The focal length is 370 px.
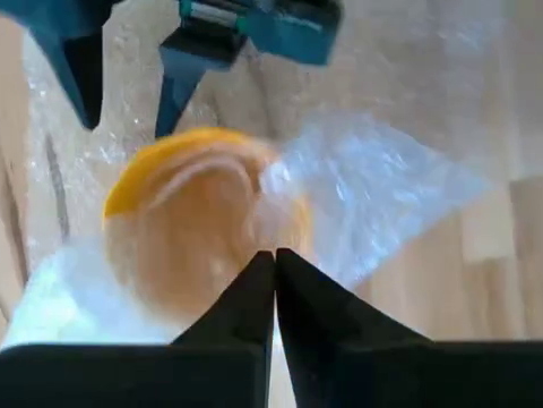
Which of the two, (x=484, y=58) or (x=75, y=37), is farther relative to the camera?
(x=484, y=58)

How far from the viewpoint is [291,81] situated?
0.247 m

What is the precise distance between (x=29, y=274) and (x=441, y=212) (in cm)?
29.0

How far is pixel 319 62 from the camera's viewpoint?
0.140 metres

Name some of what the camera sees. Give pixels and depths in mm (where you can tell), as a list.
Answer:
- bubble wrap [380,180]: 264 mm
- mug [189,215]

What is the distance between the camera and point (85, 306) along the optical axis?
0.774 feet

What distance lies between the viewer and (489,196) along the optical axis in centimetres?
27.7

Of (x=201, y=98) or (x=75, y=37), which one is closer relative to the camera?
(x=75, y=37)

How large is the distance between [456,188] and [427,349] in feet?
0.860

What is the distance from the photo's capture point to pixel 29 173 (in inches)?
8.94

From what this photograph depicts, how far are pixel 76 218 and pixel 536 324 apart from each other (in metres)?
0.347

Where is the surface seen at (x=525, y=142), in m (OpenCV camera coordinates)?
(0.183, -0.044, 0.277)

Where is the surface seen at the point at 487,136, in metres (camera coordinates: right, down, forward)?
(0.153, -0.048, 0.272)

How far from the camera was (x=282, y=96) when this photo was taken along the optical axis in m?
0.247

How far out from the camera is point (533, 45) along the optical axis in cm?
27.0

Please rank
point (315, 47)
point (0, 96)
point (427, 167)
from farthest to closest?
point (427, 167) → point (0, 96) → point (315, 47)

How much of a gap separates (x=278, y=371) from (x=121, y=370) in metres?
0.261

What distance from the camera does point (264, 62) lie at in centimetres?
24.3
